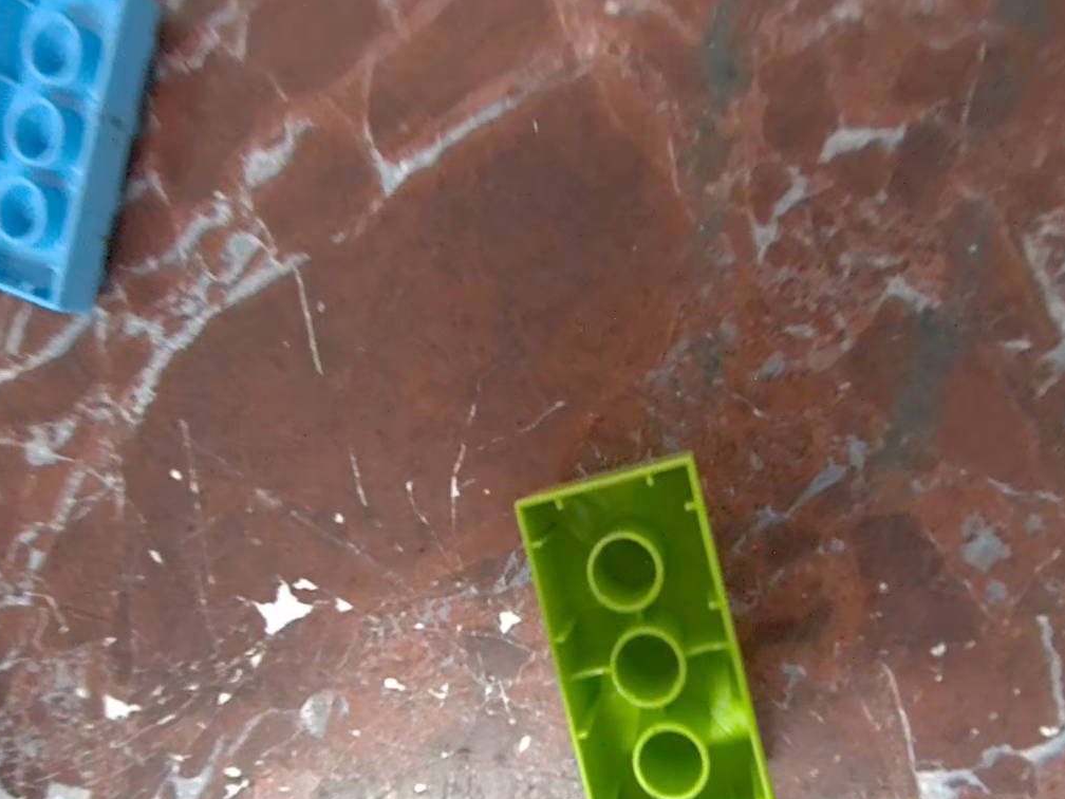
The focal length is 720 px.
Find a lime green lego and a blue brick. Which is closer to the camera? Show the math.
Lime green lego: pixel (616, 536), depth: about 12.0 cm
Blue brick: pixel (67, 25), depth: about 14.7 cm
Comparison: 12.0 < 14.7
Answer: lime green lego
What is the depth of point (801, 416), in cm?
13.7
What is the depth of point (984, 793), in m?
0.136
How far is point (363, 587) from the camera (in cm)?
15.5
